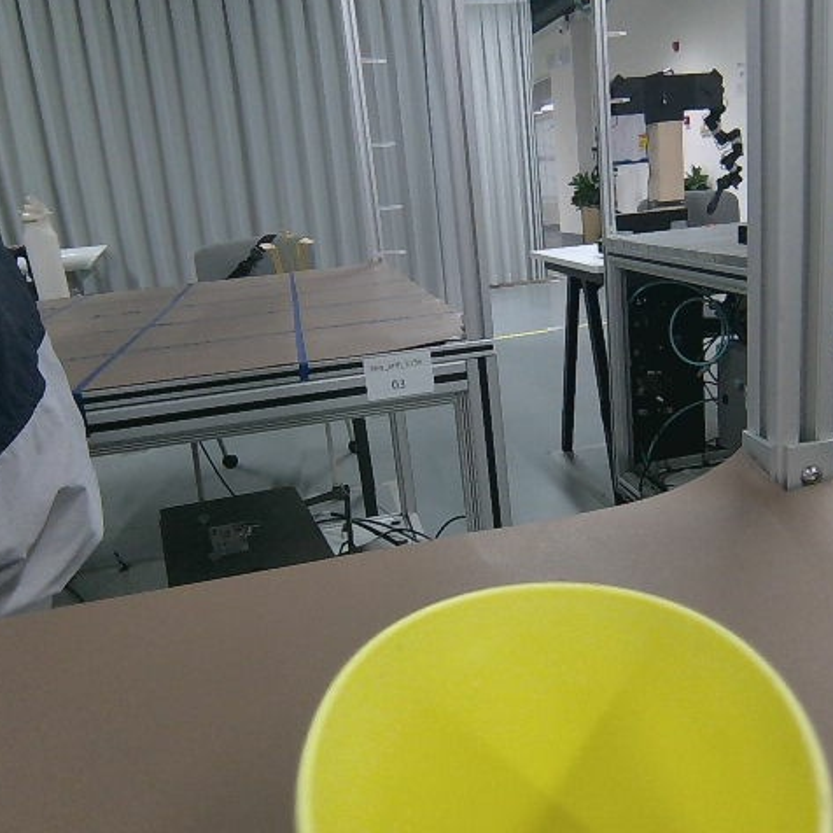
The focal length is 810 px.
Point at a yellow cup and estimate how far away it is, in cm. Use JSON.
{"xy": [559, 706], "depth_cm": 19.0}
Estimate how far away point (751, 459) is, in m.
0.403
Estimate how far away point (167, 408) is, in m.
0.898
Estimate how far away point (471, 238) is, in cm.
94.9
